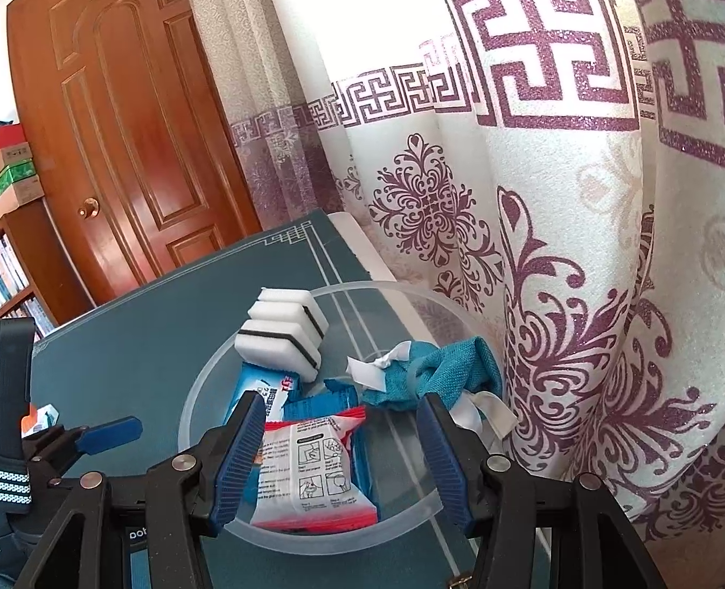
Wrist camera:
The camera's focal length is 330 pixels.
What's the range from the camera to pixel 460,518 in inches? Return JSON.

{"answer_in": 2.5}

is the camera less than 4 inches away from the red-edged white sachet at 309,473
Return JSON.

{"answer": false}

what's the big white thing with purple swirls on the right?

it's a patterned curtain.

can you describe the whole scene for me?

a clear round bowl sits on a dark teal table, holding some packets, white blocks with dark stripes and a bunched-up teal cloth. black and blue gripper fingers reach in from the bottom of the view. behind the table there's a brown wooden door, a shelf on the left and a white curtain with purple patterns on the right.

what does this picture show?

a gripper in front of a clear bowl of small packets, white striped blocks and a teal cloth on a table, with a curtain and a wooden door behind.

